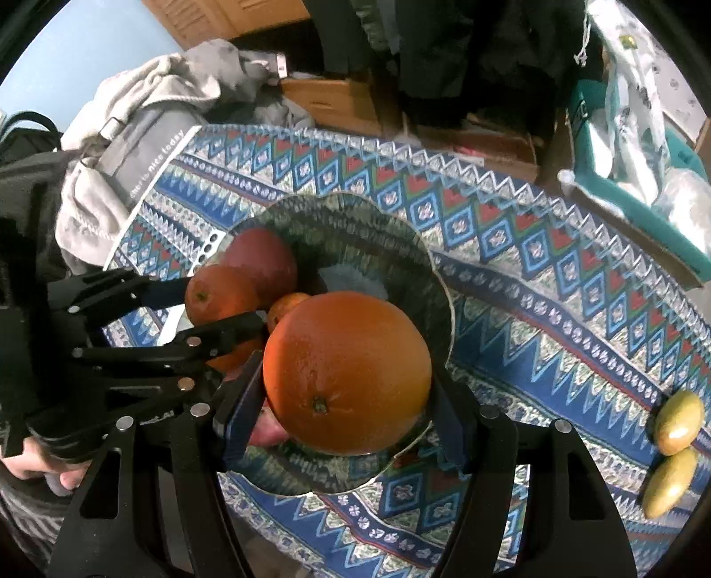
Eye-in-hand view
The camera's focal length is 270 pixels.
The z-distance from the camera to the large orange near (x=347, y=374) is 0.084 meters.
From the look of it, the tabletop near (x=556, y=311) is 0.161 meters from the camera.
The tabletop near (x=556, y=311) lies at a distance from the large orange near (x=347, y=374) of about 0.177 meters.
Between pixel (x=197, y=180) and pixel (x=166, y=389), the one closer to the camera is pixel (x=166, y=389).
